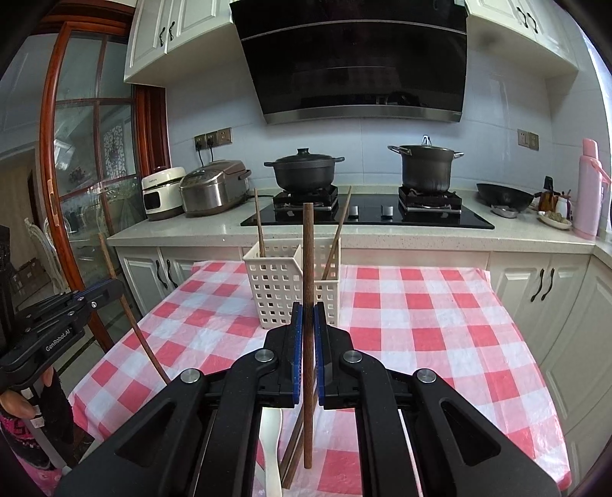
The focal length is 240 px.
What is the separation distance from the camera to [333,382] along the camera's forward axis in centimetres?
6.5

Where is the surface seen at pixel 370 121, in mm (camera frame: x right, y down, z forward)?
(298, -621, 964)

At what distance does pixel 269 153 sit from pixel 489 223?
1.040 m

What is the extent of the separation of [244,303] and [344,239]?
0.950ft

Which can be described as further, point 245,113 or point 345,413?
point 245,113

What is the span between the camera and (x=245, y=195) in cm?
107.6

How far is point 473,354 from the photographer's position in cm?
29.2

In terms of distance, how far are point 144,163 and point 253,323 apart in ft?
4.432

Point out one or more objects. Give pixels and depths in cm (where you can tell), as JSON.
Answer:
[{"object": "red-and-white checked tablecloth", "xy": [440, 314], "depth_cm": 40.2}, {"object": "pink flask", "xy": [589, 187]}, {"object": "white slotted basket", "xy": [279, 291], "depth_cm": 37.7}]

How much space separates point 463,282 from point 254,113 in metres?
1.182

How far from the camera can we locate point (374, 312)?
1.438ft

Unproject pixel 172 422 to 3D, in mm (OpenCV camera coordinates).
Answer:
(-35, 43, 41)

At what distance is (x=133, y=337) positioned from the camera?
15.27 inches

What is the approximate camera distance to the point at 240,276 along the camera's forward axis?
2.041 ft

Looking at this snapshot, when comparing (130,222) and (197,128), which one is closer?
(197,128)

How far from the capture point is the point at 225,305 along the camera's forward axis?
1.639 feet

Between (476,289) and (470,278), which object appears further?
(470,278)

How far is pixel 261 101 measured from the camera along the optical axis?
0.885 m
